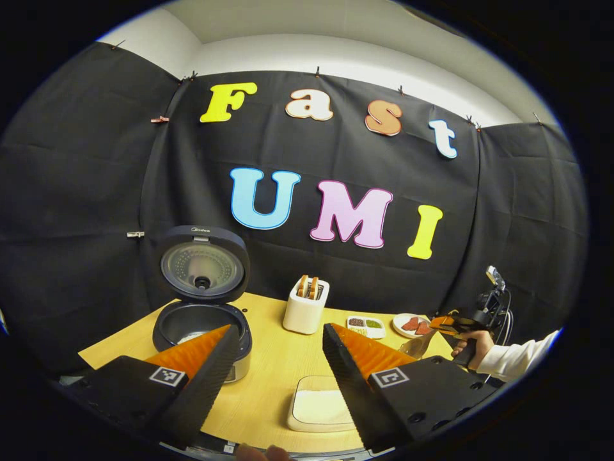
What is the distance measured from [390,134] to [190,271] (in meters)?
1.093

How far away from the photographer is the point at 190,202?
3.024 ft

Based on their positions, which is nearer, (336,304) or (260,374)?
(260,374)

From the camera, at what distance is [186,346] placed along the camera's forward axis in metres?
0.092

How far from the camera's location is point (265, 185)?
0.942m

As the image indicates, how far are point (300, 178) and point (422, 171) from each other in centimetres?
63.4

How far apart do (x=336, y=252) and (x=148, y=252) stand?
100.3cm

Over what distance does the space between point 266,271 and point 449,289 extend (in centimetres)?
106.9

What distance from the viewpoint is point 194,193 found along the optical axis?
36.40 inches

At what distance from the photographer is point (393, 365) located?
0.076 m

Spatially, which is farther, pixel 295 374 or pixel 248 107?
pixel 248 107

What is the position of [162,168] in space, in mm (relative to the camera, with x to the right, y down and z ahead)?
(-811, -409, 912)

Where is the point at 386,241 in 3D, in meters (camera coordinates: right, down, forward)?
(0.388, 0.056, 0.950)

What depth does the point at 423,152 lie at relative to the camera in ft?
2.930

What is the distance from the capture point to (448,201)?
2.978 ft

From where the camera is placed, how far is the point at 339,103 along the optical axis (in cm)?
88.3
